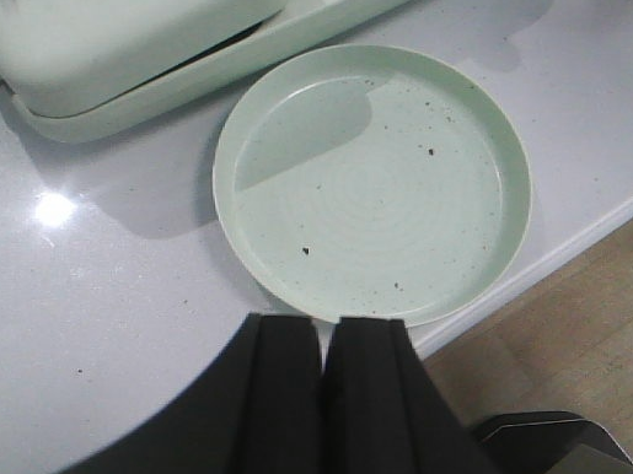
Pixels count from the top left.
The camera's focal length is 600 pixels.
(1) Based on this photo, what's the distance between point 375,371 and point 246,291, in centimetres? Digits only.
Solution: 26
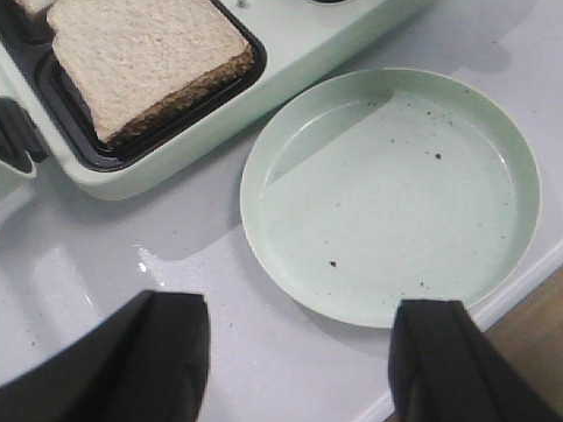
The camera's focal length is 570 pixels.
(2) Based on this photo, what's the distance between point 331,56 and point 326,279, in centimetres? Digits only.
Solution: 15
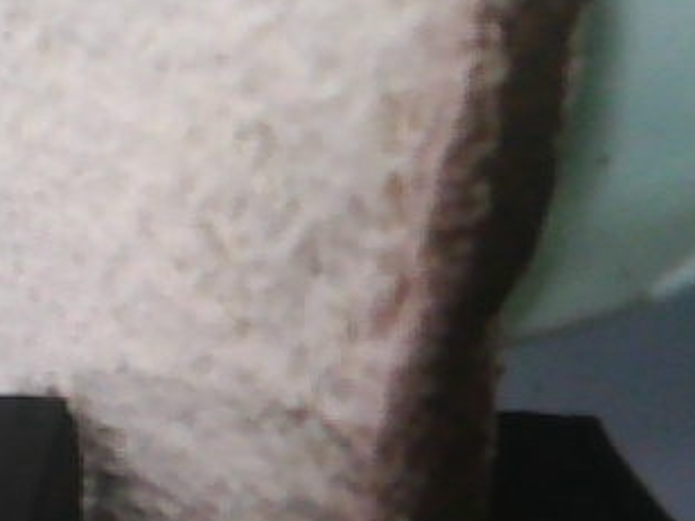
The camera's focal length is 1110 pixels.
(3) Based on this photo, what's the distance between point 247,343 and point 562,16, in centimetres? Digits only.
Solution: 4
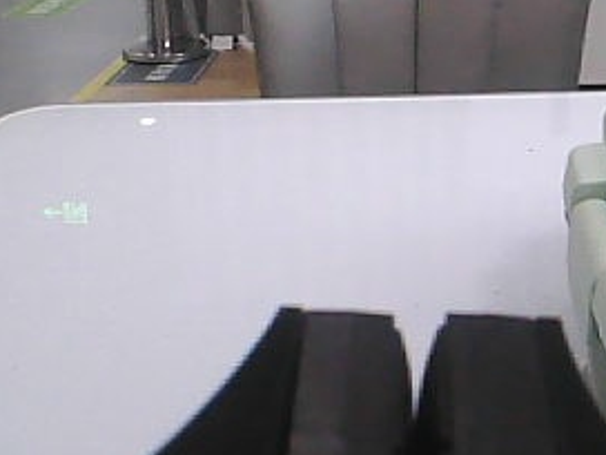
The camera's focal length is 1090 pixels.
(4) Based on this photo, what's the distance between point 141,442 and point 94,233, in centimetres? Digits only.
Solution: 23
